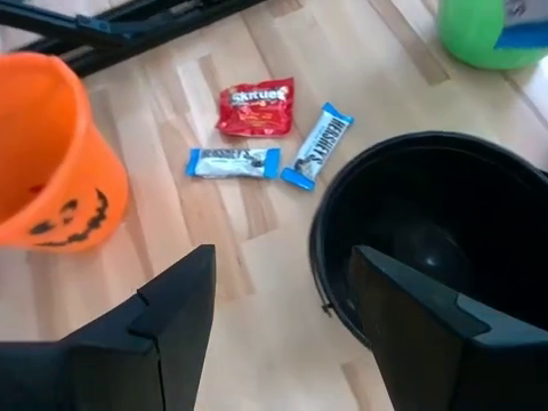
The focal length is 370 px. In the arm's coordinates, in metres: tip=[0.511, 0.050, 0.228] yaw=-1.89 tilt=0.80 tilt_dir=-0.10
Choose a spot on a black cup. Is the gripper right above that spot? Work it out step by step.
Black cup: pixel (454, 241)
Where the gripper would land: (328, 332)
Gap right in the image ≈ 0.113 m
Gap up in the image ≈ 0.073 m
Image right, in the arm's axes = (cos(yaw), sin(yaw)) = (cos(-1.89), sin(-1.89)) = (-0.314, -0.949)
Image up, in the arm's axes = (-sin(yaw), cos(yaw)) = (0.949, -0.314)
Move = gap right × image right + gap up × image up = 0.113 × (-0.314, -0.949) + 0.073 × (0.949, -0.314) = (0.034, -0.130) m
New position = tip + move = (0.511, 0.050) + (0.034, -0.130) = (0.545, -0.080) m
Distance to move = √(0.034² + (-0.130)²) = 0.134 m
Lined up (within 0.02 m)? 0.134 ≥ 0.02, so no
